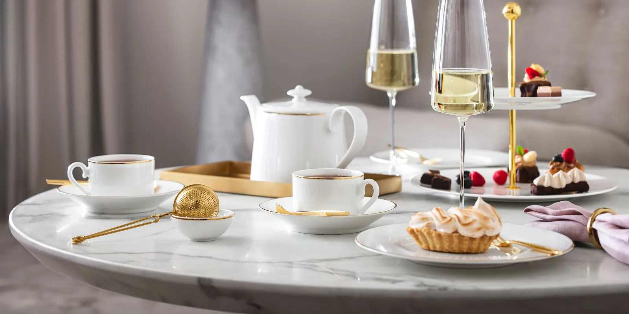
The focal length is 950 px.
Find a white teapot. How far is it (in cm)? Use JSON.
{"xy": [300, 136], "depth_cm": 128.5}
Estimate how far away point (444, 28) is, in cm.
106.6
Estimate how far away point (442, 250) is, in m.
0.915
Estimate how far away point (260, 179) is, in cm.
132.8
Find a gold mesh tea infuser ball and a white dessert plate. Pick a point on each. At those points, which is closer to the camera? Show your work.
Gold mesh tea infuser ball: at (181, 208), depth: about 104.8 cm
White dessert plate: at (488, 259), depth: about 87.5 cm
Depths: 87.5 < 104.8
Answer: white dessert plate
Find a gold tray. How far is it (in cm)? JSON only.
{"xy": [245, 186], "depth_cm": 134.0}
